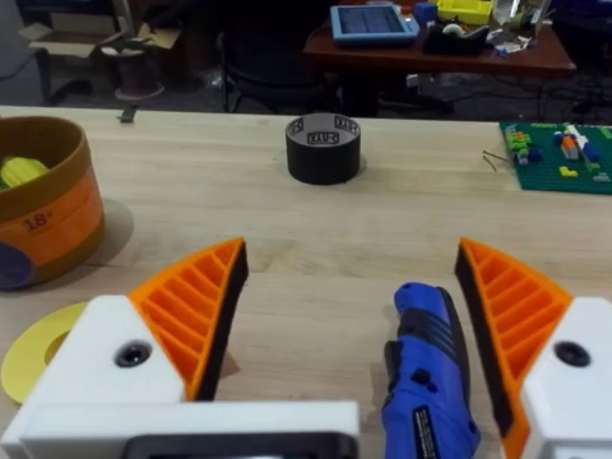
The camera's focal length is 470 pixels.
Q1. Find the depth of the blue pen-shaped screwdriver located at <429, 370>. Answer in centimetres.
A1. 28.3 centimetres

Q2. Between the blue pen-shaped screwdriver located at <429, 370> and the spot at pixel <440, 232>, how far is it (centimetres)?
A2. 19.0 centimetres

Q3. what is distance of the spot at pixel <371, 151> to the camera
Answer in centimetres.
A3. 57.2 centimetres

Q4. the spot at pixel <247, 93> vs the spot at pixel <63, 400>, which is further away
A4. The spot at pixel <247, 93>

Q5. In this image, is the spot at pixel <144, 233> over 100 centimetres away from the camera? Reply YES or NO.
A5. NO

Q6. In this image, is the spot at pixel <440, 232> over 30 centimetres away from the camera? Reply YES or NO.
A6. YES

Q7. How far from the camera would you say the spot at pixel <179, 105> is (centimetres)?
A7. 291.8 centimetres

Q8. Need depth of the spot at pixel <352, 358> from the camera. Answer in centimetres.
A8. 33.8 centimetres

